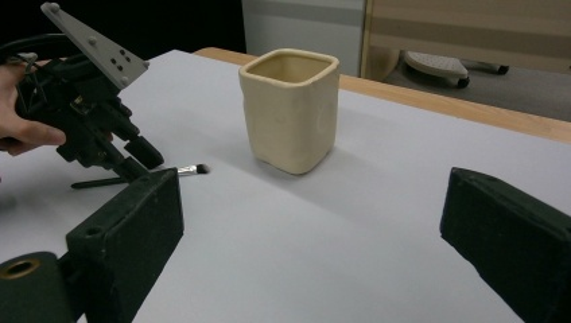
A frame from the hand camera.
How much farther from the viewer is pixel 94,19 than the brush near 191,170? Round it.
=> about 83 cm
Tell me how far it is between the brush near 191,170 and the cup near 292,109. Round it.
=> about 15 cm
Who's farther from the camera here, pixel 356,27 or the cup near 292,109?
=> pixel 356,27
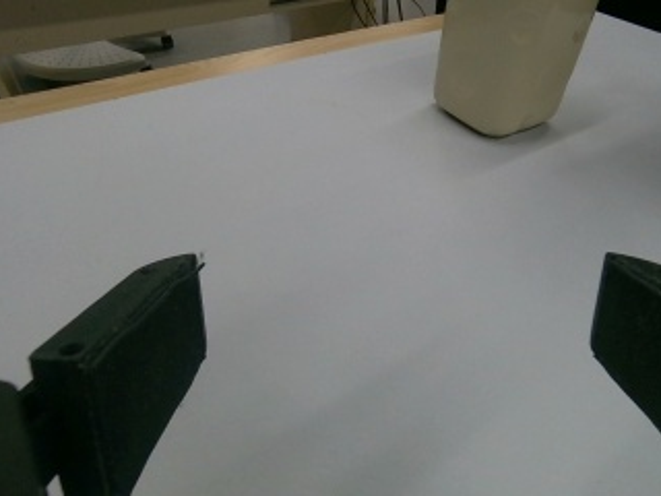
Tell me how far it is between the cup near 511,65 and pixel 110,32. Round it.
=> about 134 cm
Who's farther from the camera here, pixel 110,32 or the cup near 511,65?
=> pixel 110,32
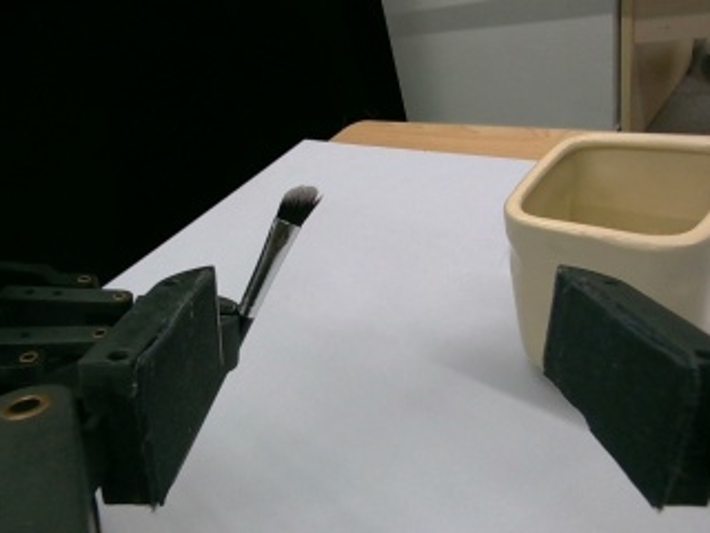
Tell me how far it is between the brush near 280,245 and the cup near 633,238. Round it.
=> about 13 cm
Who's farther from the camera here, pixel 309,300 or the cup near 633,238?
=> pixel 309,300
